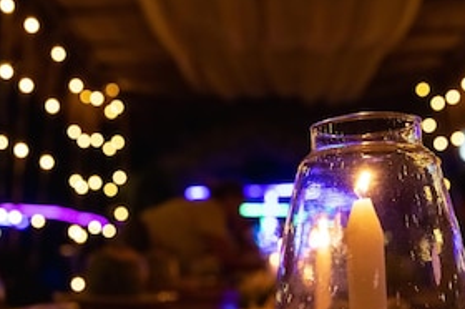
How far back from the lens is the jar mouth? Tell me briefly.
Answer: Somewhere near 29.3 inches.
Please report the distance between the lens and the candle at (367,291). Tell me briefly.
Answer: It's roughly 26.4 inches from the lens.
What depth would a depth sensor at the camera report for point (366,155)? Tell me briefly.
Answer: Depth: 29.3 inches.
